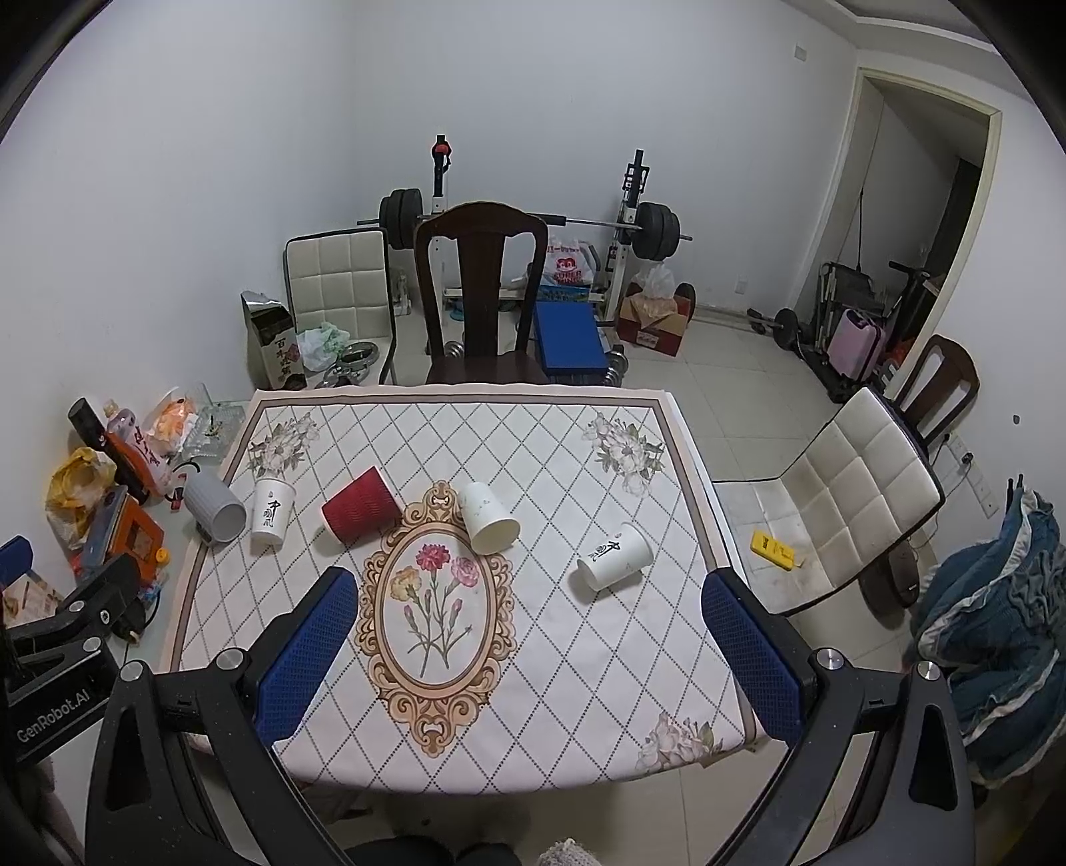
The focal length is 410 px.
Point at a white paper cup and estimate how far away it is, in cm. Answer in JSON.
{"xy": [494, 530], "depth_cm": 53.9}
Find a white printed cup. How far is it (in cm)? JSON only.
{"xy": [272, 506], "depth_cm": 52.2}
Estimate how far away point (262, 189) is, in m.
0.92
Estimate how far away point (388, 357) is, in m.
1.36
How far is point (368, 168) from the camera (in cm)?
171.9
